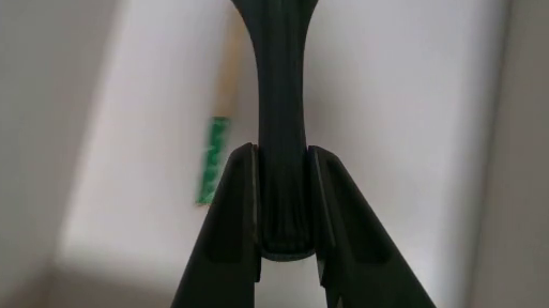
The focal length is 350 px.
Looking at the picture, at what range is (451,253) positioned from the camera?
0.279m

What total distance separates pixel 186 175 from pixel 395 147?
0.581ft

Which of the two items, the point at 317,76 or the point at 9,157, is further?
the point at 317,76

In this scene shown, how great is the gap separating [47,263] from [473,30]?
406 millimetres

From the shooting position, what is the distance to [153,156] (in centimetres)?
29.6

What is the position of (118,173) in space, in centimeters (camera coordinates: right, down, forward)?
(-13.4, 1.7, 29.2)

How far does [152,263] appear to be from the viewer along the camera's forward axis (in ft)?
0.918

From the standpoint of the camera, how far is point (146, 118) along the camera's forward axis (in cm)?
30.0

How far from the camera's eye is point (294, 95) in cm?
13.3

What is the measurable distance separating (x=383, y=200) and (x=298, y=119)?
180 millimetres

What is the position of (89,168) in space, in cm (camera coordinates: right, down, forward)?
(-15.8, 1.2, 28.9)

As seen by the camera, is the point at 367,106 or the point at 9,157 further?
the point at 367,106

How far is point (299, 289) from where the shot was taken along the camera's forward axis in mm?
263

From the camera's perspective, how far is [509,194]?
243mm

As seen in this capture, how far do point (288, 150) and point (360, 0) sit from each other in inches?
9.53

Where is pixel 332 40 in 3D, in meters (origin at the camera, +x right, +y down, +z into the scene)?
(0.050, -0.100, 0.313)

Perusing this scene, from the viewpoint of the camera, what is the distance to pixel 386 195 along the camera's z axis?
287mm

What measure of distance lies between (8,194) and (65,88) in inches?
3.37

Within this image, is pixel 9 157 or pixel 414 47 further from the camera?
pixel 414 47

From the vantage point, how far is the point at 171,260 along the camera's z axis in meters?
0.280

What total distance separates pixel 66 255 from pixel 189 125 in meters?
0.151
